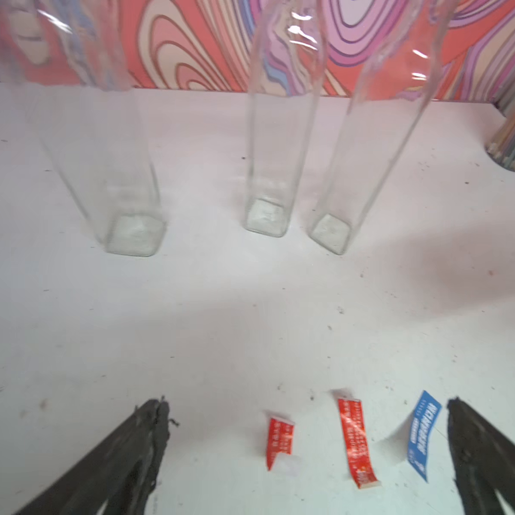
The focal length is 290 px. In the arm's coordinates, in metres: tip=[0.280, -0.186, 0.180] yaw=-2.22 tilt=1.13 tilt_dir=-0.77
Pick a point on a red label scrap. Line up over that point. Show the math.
Red label scrap: at (364, 476)
Spot straight below the gripper: (252, 455)
Error right in the image ≈ 0.090 m
Error up in the image ≈ -0.013 m
Image right, in the arm's axes = (cos(yaw), sin(yaw)) = (cos(-2.22), sin(-2.22)) = (-0.605, -0.797)
Image up, in the arm's axes = (-sin(yaw), cos(yaw)) = (0.797, -0.605)
Move = error right × image right + error up × image up = 0.090 × (-0.605, -0.797) + (-0.013) × (0.797, -0.605) = (-0.065, -0.064) m
Target = tip + move = (0.280, -0.186) + (-0.065, -0.064) = (0.215, -0.250) m
Length of the move = √((-0.065)² + (-0.064)²) = 0.091 m
Lined up before moving (within 0.02 m)? 0.091 ≥ 0.02, so no
